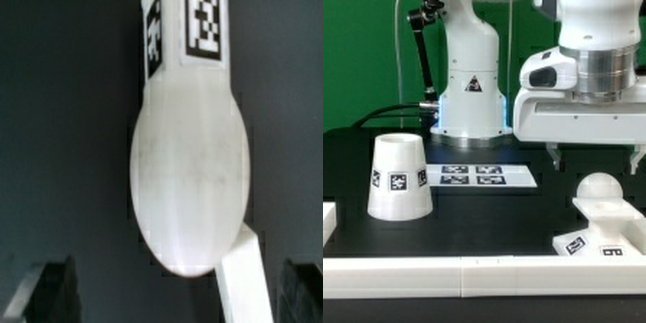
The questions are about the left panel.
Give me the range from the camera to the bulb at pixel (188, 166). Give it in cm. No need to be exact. 9 centimeters
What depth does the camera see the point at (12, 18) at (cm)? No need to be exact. 14 centimeters
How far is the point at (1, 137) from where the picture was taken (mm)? 144 millimeters
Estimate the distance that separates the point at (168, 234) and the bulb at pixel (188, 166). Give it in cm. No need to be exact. 2 centimeters
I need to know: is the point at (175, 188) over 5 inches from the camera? Nope
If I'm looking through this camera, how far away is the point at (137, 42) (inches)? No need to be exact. 6 inches
